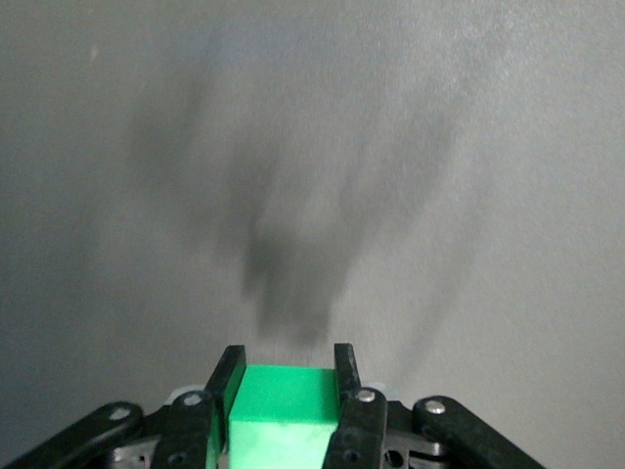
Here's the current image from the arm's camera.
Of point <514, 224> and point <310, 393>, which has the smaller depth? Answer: Closer: point <310, 393>
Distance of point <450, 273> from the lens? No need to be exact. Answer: About 19 centimetres from the camera.
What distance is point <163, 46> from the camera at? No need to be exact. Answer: 17 centimetres from the camera.
